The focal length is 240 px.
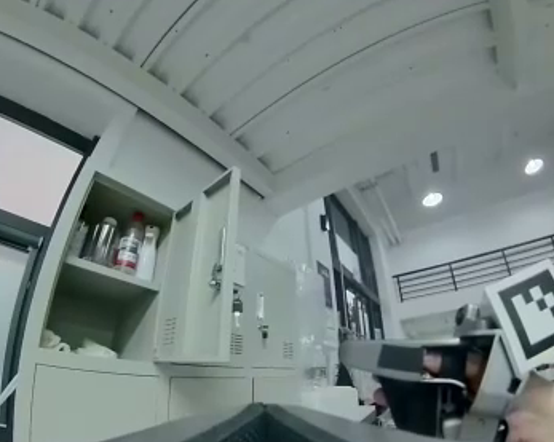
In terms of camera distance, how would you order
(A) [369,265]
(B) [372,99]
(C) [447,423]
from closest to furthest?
(C) [447,423], (B) [372,99], (A) [369,265]

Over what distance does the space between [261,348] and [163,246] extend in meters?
0.465

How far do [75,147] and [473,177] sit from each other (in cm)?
681.3

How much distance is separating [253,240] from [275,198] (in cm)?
42.2

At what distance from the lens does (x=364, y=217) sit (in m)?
5.633

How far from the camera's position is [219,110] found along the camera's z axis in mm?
1602

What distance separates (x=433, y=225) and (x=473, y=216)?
112.2 centimetres

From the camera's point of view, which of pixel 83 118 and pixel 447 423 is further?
pixel 83 118

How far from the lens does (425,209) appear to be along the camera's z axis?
596.3cm

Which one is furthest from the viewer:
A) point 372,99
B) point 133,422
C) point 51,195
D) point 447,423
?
point 372,99

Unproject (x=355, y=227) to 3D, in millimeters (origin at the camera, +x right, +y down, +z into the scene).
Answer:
(1836, 109, 5649)

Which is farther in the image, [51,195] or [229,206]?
[51,195]

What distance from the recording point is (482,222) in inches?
216.25

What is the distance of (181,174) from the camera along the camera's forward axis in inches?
55.57

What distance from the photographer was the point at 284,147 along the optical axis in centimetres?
187.6

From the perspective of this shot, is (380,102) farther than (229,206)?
Yes

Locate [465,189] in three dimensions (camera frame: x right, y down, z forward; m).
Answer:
(4.524, -0.995, 5.247)

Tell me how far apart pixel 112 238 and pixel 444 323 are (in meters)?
6.978

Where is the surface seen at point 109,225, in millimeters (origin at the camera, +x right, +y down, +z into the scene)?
(-473, -8, 609)

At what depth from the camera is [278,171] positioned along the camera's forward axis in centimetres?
205.7

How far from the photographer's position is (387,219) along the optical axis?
6.129m

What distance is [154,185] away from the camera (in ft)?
3.992

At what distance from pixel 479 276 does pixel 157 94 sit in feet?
23.395
